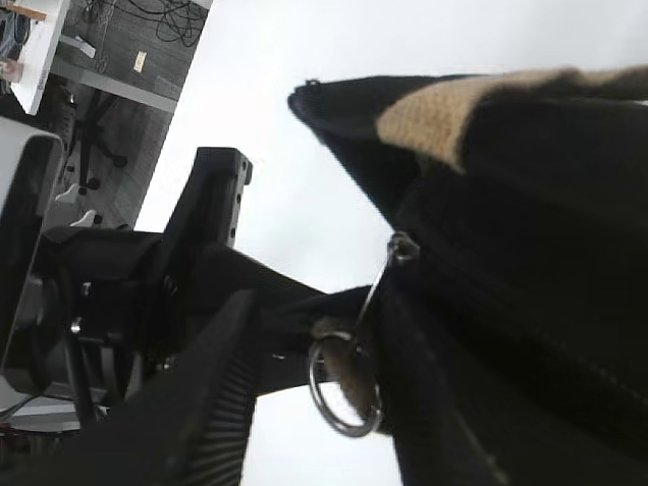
The picture puts pixel (167, 414) at a depth of 7cm.
From the viewpoint of this photo, pixel (172, 267) is 18cm away.
Of pixel (450, 365) and pixel (179, 275), the lower depth value goes to pixel (450, 365).
From the viewpoint of this photo, pixel (231, 179) is 19cm away.
The depth of pixel (374, 243) is 35cm.
The depth of pixel (372, 385) is 11cm.
The 3D distance between pixel (231, 179) and pixel (179, 275) comes to 4cm.
